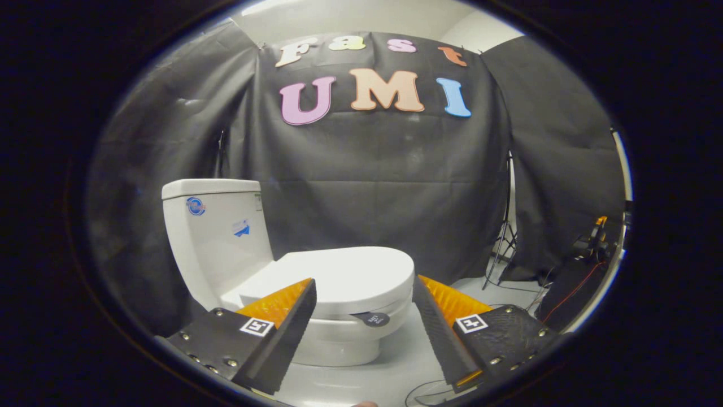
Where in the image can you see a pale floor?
(390, 373)

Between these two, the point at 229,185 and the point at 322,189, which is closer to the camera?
the point at 229,185

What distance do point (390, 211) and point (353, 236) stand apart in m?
0.203

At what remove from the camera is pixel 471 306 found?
0.083 meters

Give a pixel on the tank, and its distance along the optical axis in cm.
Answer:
(217,232), 36.3 cm

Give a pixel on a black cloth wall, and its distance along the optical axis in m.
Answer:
[384,186], 0.787 m

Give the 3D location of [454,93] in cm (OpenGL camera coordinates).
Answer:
(48.5, 73.7, -72.7)

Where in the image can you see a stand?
(502, 249)

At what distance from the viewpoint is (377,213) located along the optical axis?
2.614 feet

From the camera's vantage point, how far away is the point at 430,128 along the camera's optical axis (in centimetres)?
77.0

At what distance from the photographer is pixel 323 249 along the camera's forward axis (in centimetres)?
82.9

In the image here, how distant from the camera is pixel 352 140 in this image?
78.2 centimetres

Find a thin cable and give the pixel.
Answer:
[409,394]

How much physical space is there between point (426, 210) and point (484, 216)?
354mm

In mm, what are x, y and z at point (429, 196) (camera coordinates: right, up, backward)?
(279, 73, -777)

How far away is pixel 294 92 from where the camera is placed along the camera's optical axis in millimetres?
749

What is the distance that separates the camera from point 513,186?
91.0 cm

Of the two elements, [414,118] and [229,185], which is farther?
[414,118]

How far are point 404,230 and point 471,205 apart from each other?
1.210 ft

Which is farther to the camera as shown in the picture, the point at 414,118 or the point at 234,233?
the point at 414,118

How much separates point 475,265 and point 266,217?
3.978ft

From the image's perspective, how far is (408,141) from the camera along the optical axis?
0.777 metres

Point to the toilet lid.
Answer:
(339, 274)
